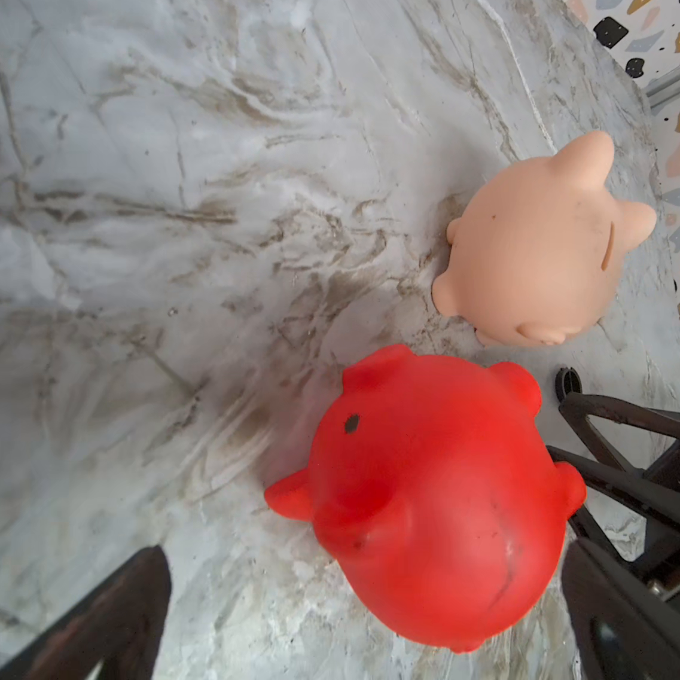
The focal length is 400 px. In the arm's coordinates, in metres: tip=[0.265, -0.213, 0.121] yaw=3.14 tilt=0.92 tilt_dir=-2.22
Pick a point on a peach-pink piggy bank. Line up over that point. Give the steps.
Peach-pink piggy bank: at (544, 235)
Spot straight below the gripper: (217, 502)
Gap right in the image ≈ 0.140 m
Gap up in the image ≈ 0.126 m
Image right, in the arm's axes = (cos(yaw), sin(yaw)) = (cos(3.14), sin(3.14)) = (-1.000, 0.002)
Image up, in the arm's axes = (-sin(yaw), cos(yaw)) = (-0.002, -1.000)
Move = gap right × image right + gap up × image up = 0.140 × (-1.000, 0.002) + 0.126 × (-0.002, -1.000) = (-0.140, -0.126) m
Goal = tip + move = (0.265, -0.213) + (-0.140, -0.126) = (0.125, -0.339) m
Length of the move = √((-0.140)² + (-0.126)²) = 0.188 m
Lined up before the move (within 0.02 m)? 0.188 ≥ 0.02, so no
